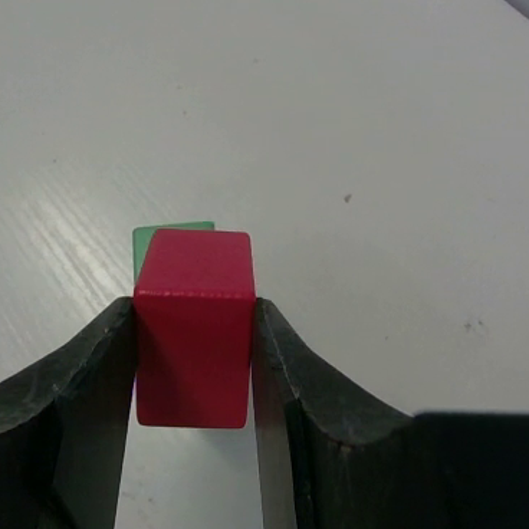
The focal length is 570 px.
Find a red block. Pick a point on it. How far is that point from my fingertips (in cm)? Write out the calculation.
Where the fingertips would meet: pixel (193, 312), depth ≈ 14.9 cm
Red block: pixel (194, 298), depth ≈ 13.6 cm
Forward = object depth − fingertip depth = 13.6 − 14.9 = -1.3 cm
Right of the fingertips ≈ 0.1 cm
Down from the fingertips ≈ -0.5 cm
Straight-line distance = √(forward² + right² + down²) = √((-1.3)² + 0.1² + (-0.5)²) = 1.4 cm
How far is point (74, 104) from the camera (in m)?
0.307
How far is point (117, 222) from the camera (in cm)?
28.5
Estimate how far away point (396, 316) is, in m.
0.262
